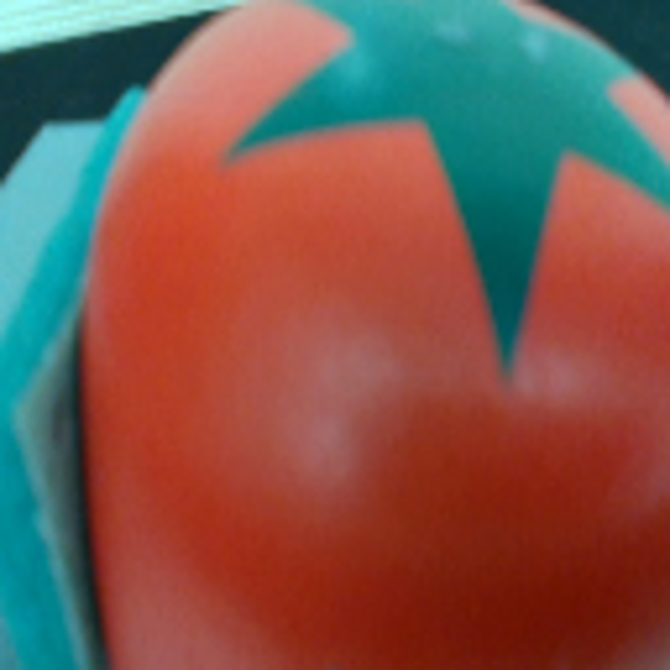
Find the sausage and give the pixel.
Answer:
(316,395)

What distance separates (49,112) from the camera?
0.160 meters
